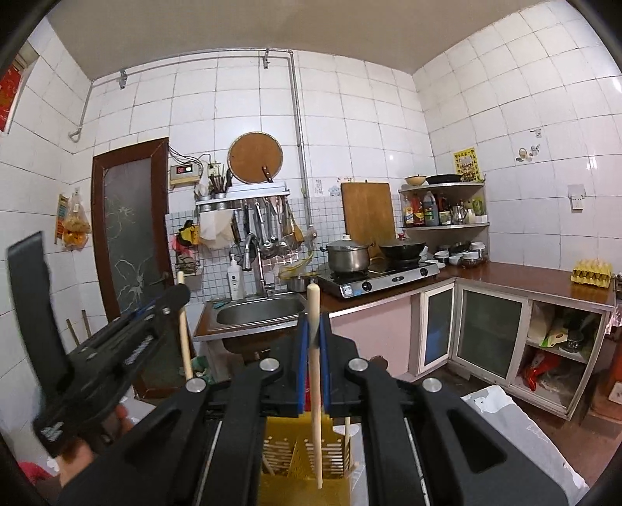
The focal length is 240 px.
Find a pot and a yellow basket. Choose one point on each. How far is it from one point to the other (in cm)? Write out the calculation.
Pot: at (347, 256), depth ≈ 129.0 cm
Yellow basket: at (287, 451), depth ≈ 25.8 cm
Difference in the image plane ≈ 35.7 cm
Depth difference = 129.0 - 25.8 = 103.2 cm
Distance = √(difference in the image plane² + depth difference²) = √(35.7² + 103.2²) = 109.2 cm
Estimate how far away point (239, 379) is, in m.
0.066
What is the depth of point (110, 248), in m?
1.203
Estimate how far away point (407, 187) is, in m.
1.778
